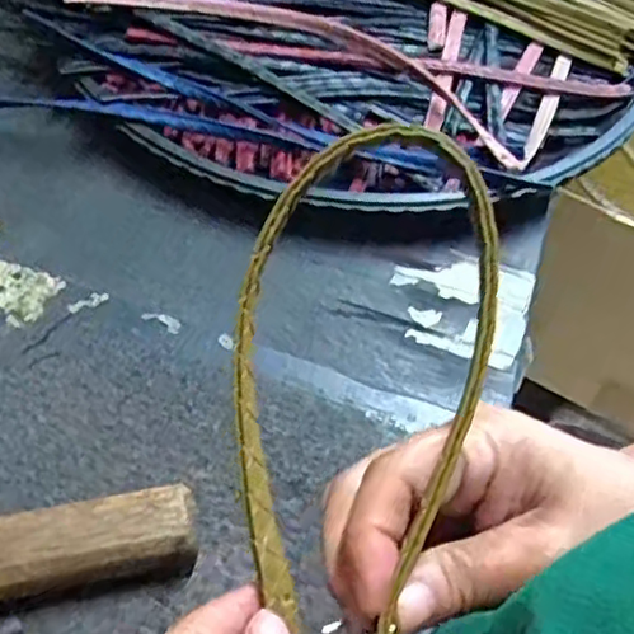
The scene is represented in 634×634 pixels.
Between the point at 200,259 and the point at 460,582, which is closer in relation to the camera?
the point at 460,582

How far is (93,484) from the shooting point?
1.228 feet

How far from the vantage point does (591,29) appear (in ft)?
1.811

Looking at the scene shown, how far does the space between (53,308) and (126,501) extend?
124 millimetres

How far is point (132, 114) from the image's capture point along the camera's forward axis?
490 mm

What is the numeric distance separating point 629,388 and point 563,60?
0.331 meters

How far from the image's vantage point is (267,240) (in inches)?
9.42

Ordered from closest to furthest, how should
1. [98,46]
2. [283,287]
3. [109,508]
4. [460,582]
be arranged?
[460,582] → [109,508] → [283,287] → [98,46]

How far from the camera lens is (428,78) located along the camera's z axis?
51.2 cm

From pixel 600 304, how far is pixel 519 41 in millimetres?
251

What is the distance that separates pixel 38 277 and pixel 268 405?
0.140 m

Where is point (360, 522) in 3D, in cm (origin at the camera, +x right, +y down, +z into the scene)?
(1.2, 5.6, 22.5)

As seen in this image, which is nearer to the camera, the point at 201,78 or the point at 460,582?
the point at 460,582

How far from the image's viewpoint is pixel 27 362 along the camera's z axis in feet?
1.330

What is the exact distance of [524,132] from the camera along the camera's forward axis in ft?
1.714

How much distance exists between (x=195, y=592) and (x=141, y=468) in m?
0.062

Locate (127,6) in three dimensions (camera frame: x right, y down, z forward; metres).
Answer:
(-0.122, -0.200, 0.522)

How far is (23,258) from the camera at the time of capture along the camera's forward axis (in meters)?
0.470

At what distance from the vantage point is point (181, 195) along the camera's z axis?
498 mm

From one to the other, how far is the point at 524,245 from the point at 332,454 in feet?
0.631

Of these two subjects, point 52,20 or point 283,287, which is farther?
point 52,20

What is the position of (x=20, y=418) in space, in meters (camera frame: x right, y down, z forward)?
(-0.138, 0.047, 0.389)

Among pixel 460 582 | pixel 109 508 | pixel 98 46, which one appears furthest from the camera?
pixel 98 46
